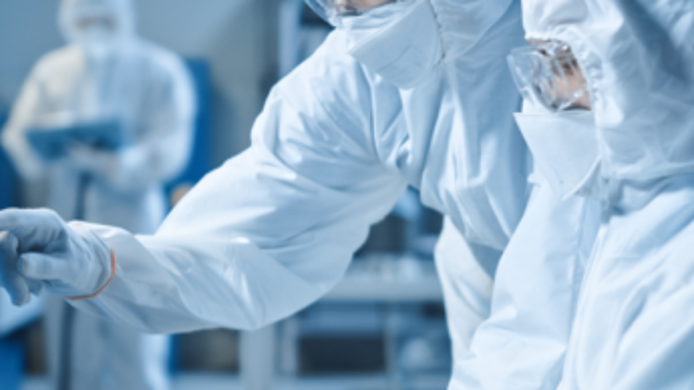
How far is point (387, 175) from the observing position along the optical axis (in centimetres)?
159

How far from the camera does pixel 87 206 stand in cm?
368

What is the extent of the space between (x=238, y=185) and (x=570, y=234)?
19.1 inches

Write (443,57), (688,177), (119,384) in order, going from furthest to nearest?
(119,384) > (443,57) > (688,177)

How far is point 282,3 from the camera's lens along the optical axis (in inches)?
214

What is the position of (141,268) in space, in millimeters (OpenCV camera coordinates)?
(-239, 86, 1353)

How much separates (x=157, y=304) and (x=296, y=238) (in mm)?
237

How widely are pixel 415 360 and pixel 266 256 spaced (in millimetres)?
2030

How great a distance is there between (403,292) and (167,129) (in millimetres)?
1340

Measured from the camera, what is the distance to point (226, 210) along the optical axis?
4.97 ft

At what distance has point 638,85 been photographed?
881 mm

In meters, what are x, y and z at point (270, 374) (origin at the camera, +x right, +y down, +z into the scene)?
(-0.19, 0.44, 2.79)

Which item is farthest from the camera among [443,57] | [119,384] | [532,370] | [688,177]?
[119,384]

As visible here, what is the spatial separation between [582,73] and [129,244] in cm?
60

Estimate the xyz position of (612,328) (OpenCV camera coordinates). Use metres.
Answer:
(0.20, 0.10, 0.85)

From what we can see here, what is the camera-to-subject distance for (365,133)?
5.00 ft

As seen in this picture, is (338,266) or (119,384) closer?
(338,266)

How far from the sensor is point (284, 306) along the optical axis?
5.03ft

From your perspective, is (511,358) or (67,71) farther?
(67,71)

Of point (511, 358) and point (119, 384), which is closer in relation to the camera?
point (511, 358)

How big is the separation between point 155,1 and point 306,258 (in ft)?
13.6

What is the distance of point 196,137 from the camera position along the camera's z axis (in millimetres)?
5346

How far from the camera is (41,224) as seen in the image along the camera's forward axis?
123cm
